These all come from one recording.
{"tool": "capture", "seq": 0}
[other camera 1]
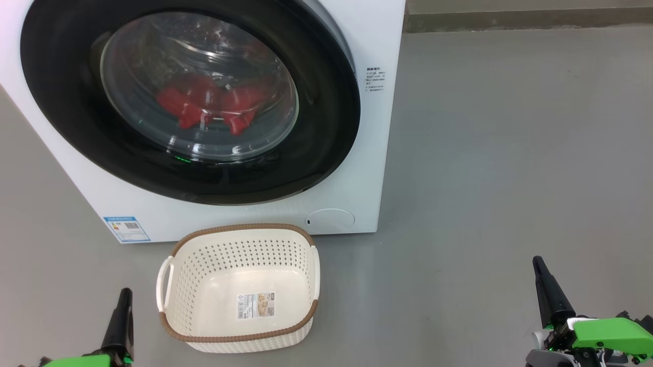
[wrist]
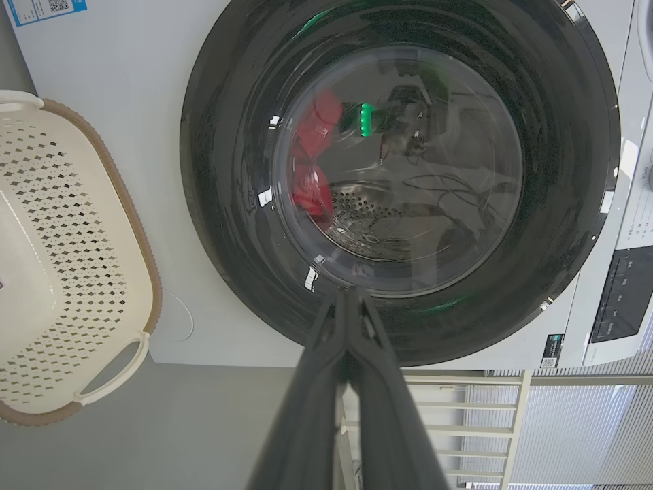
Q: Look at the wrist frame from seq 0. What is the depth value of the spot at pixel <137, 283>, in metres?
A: 0.447 m
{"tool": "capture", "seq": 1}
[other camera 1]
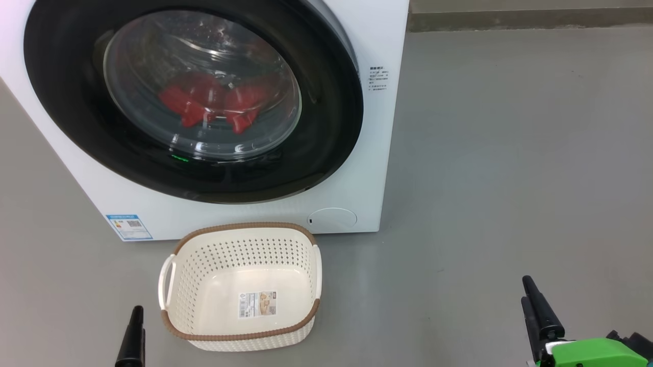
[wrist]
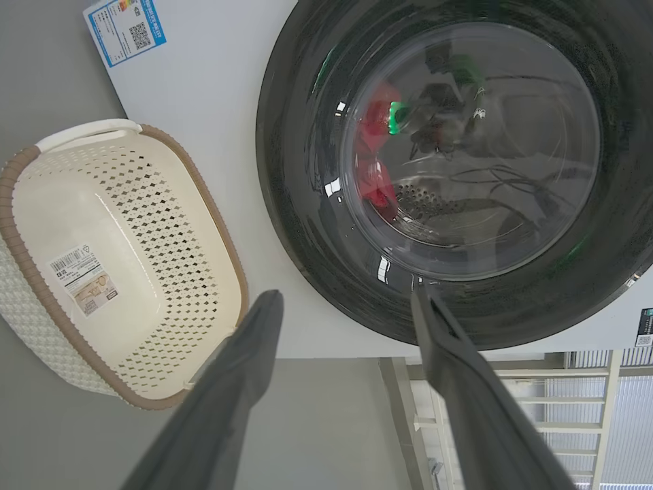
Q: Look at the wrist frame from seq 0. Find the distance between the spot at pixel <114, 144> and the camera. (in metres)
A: 0.422 m
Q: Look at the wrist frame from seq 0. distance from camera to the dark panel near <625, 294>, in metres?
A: 0.377 m
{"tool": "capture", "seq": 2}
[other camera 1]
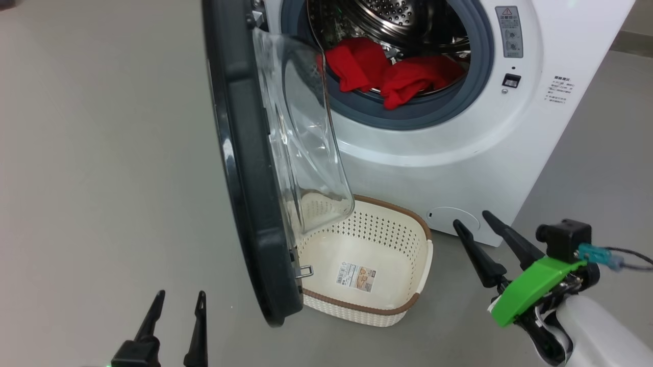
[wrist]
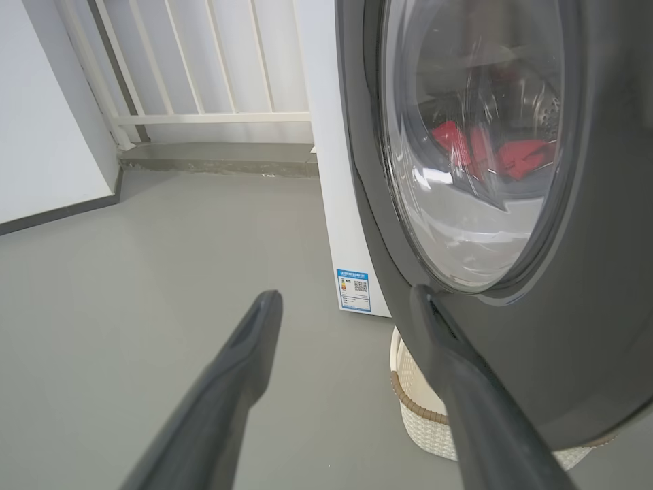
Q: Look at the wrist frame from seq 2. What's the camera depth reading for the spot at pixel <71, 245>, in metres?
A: 1.167 m
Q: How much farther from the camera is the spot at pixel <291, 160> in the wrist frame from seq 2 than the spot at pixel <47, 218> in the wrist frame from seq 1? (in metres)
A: 0.918 m
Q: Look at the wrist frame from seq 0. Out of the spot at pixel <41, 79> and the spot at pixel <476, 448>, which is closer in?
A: the spot at pixel <41, 79>
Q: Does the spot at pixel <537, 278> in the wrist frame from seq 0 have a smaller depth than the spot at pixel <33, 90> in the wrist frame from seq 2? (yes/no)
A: yes
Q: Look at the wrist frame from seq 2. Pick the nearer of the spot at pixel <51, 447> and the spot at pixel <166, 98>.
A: the spot at pixel <51, 447>
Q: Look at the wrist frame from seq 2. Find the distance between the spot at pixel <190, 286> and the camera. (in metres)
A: 0.886 m
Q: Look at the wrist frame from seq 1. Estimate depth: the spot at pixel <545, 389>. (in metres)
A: 1.340 m
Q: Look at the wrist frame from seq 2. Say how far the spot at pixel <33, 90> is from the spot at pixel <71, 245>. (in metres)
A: 0.531 m
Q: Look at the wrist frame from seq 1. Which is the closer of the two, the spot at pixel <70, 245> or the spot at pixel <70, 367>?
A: the spot at pixel <70, 367>
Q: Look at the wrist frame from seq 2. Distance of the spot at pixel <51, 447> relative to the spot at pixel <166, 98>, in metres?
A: 1.239 m
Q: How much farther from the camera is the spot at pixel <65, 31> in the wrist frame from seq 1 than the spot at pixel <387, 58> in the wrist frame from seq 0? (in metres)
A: 0.093 m
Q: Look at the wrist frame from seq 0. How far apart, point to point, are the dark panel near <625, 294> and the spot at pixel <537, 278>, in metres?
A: 0.140 m
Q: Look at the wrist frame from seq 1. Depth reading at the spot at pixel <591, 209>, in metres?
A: 0.332 m
